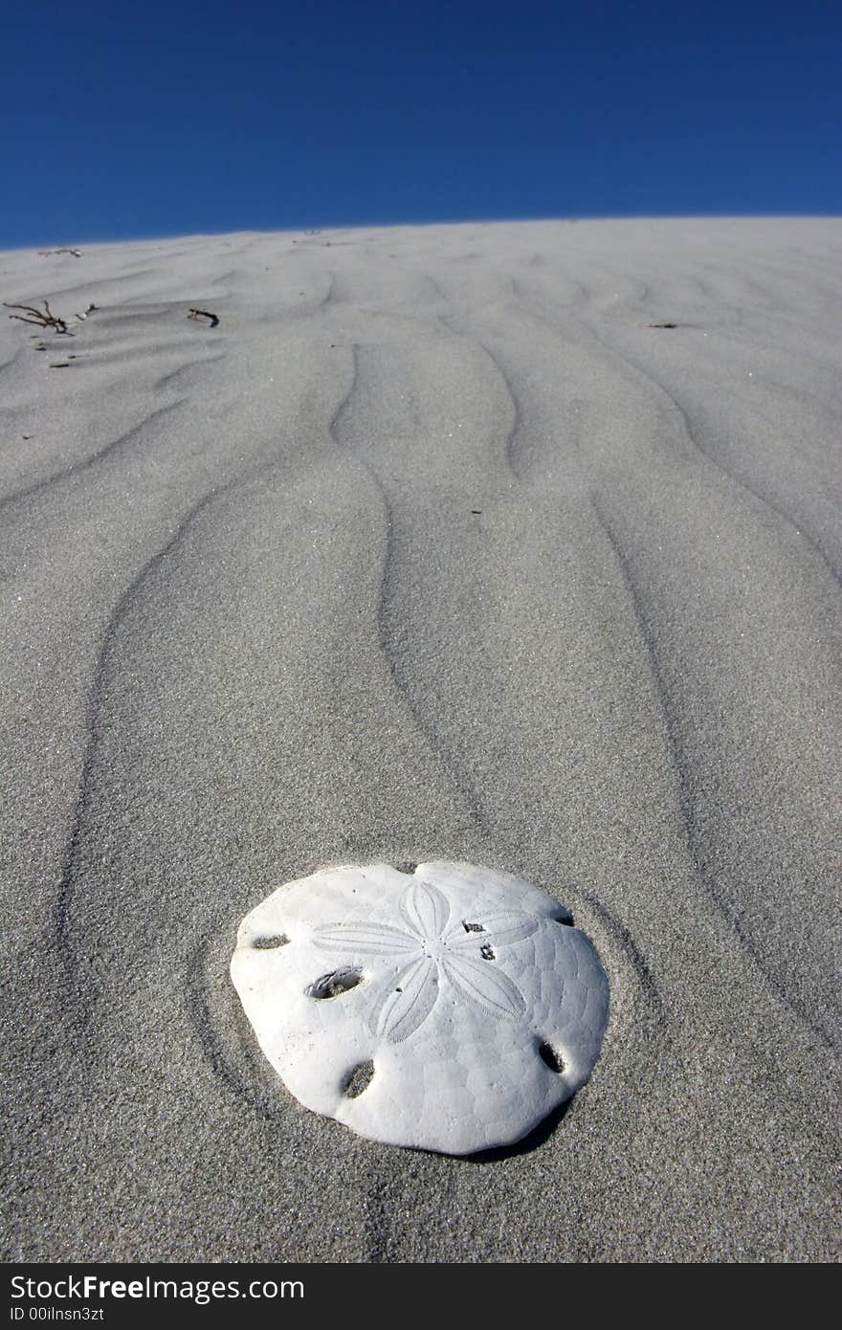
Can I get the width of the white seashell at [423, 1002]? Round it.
10 centimeters
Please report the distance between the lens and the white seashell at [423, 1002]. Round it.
33 centimeters
